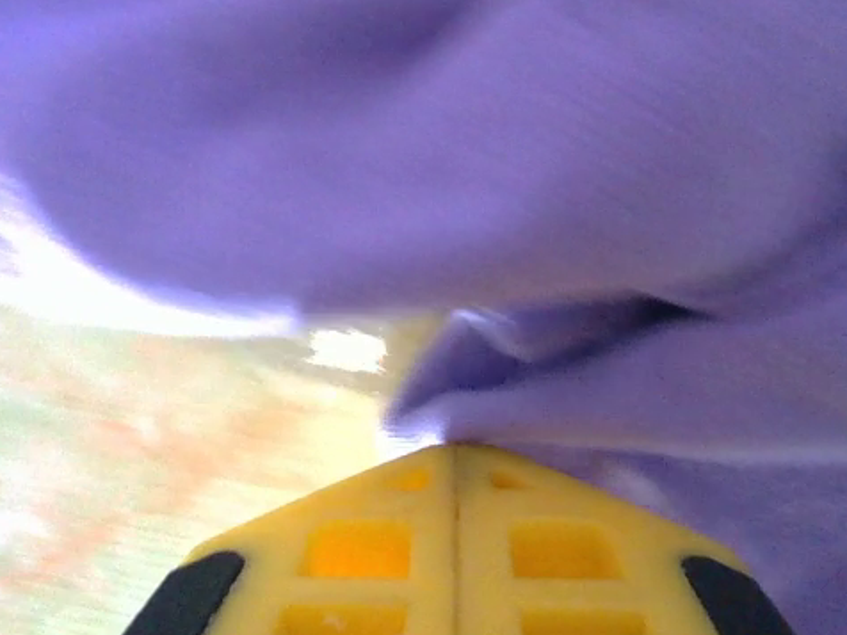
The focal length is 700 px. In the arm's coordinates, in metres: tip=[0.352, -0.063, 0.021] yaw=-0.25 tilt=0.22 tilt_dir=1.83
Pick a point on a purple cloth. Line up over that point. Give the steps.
Purple cloth: at (593, 152)
Where the gripper would land: (458, 438)
Error right in the image ≈ 0.014 m
Error up in the image ≈ 0.041 m
Image right, in the arm's axes = (cos(yaw), sin(yaw)) = (cos(-0.25), sin(-0.25)) = (0.969, -0.247)
Image up, in the arm's axes = (-sin(yaw), cos(yaw)) = (0.247, 0.969)
Move = error right × image right + error up × image up = 0.014 × (0.969, -0.247) + 0.041 × (0.247, 0.969) = (0.024, 0.036) m
Goal = tip + move = (0.352, -0.063) + (0.024, 0.036) = (0.376, -0.027) m
Distance to move = √(0.024² + 0.036²) = 0.043 m
Lined up before the move (within 0.02 m)? 0.043 ≥ 0.02, so no
